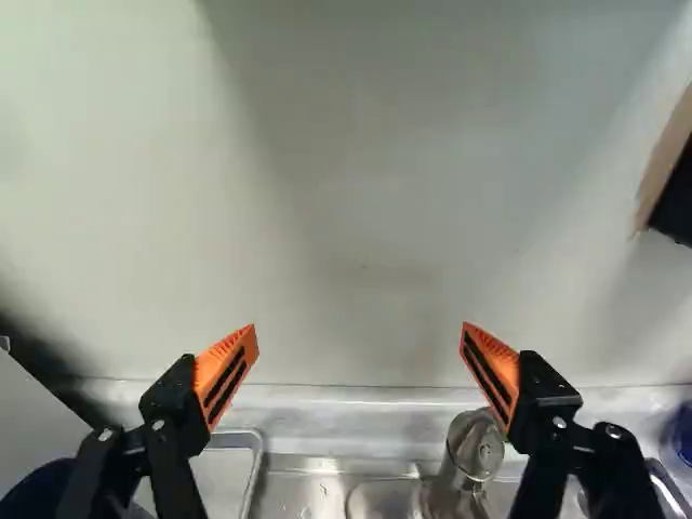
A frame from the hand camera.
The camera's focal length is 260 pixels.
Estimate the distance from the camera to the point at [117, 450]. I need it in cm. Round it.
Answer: 10 centimeters
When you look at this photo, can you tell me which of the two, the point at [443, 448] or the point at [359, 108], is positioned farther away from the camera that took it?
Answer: the point at [443, 448]
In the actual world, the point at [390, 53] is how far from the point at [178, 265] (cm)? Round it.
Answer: 27 centimeters
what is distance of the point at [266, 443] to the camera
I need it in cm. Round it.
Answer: 39 centimeters
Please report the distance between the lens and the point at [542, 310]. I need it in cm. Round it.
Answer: 28 centimeters
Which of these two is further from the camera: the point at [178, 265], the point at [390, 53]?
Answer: the point at [178, 265]
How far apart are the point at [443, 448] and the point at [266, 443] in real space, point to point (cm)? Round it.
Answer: 27 centimeters
